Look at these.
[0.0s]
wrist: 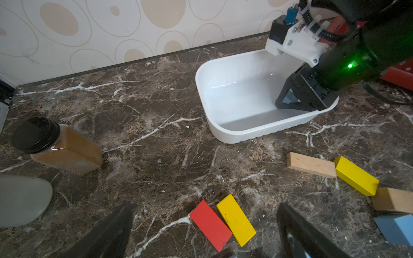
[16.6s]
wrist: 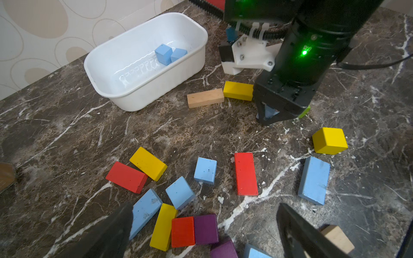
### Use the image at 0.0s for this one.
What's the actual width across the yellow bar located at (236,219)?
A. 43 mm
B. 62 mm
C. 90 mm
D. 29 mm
D.

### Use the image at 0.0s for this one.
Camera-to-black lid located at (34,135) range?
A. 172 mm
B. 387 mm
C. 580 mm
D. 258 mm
A.

